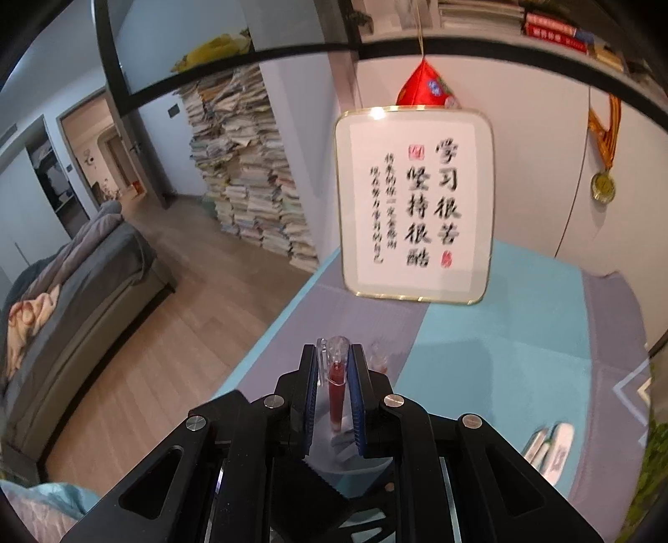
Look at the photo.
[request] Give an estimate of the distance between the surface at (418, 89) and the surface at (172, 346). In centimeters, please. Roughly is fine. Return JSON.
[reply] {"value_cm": 132}
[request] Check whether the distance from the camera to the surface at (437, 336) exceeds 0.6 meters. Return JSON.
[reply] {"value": false}
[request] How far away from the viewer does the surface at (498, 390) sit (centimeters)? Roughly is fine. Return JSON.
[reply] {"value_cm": 22}
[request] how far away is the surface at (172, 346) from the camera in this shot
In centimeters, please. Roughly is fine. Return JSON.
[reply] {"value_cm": 103}
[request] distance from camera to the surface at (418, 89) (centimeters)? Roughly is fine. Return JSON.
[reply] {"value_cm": 35}
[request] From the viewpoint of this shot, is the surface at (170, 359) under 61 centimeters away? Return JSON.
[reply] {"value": false}
